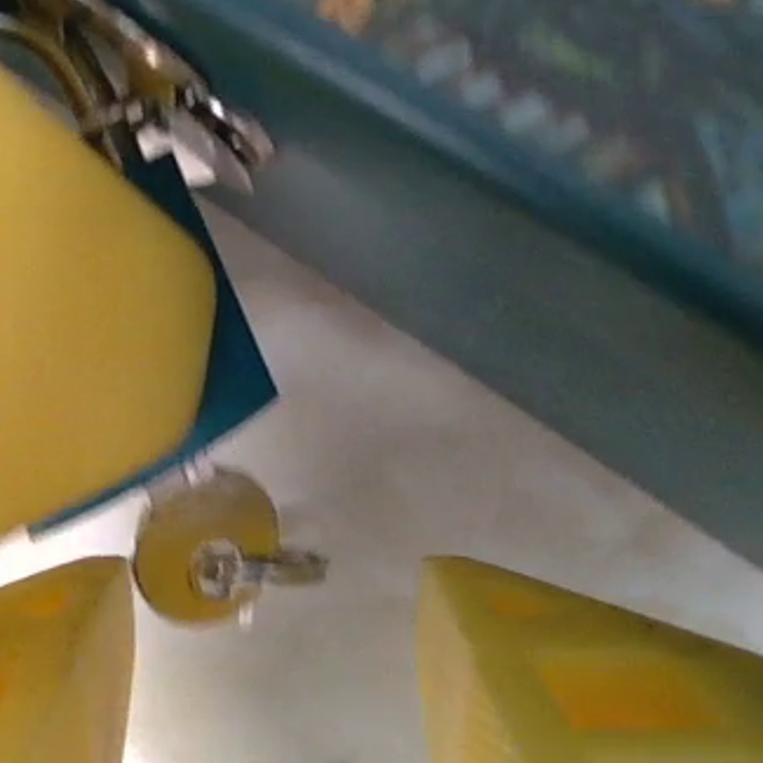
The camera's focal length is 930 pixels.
Alignment to the small blue padlock at (233, 362), two components please: lateral and vertical. Answer in centimeters. Answer: Left 0.4 cm and up 3.0 cm.
